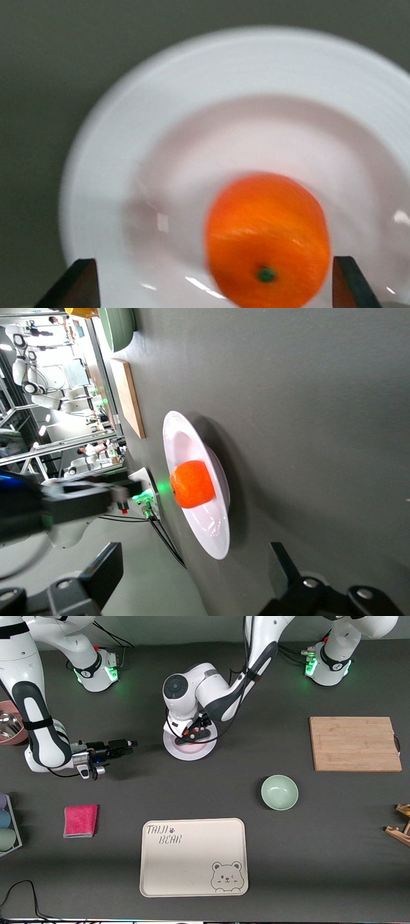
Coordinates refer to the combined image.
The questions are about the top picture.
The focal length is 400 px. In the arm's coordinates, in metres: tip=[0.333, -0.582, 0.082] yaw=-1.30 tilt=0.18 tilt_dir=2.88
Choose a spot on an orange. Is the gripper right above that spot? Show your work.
Orange: at (267, 242)
Going straight down, the gripper lands at: (223, 258)
Error right in the image ~ 0.020 m
Error up in the image ~ 0.009 m
Image right, in the arm's axes = (cos(yaw), sin(yaw)) = (cos(-1.30), sin(-1.30)) = (0.267, -0.964)
Image up, in the arm's axes = (-sin(yaw), cos(yaw)) = (0.964, 0.267)
Move = error right * image right + error up * image up = 0.020 * (0.267, -0.964) + 0.009 * (0.964, 0.267) = (0.014, -0.017) m
Goal = tip + move = (0.333, -0.582) + (0.014, -0.017) = (0.347, -0.599) m
Length of the move = sqrt(0.014**2 + (-0.017)**2) = 0.022 m
Lined up (within 0.02 m)? 0.022 >= 0.02, so no
